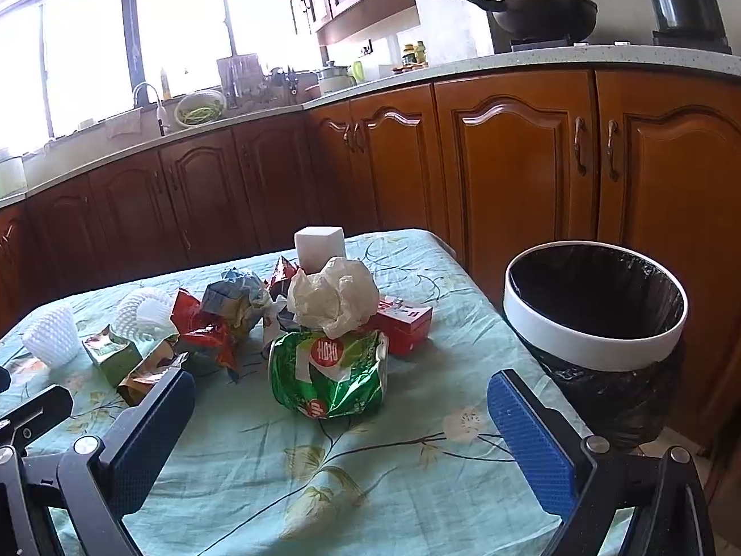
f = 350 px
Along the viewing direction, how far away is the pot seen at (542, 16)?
About 58.5 cm from the camera.
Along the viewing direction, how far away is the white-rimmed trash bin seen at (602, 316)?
About 33.6 cm from the camera.
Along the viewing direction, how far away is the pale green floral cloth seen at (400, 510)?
About 15.8 cm from the camera.
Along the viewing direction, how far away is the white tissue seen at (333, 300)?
About 25.9 cm from the camera.
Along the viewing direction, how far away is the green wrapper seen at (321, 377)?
About 24.0 cm from the camera.
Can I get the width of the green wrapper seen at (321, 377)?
About 7.9 cm across.
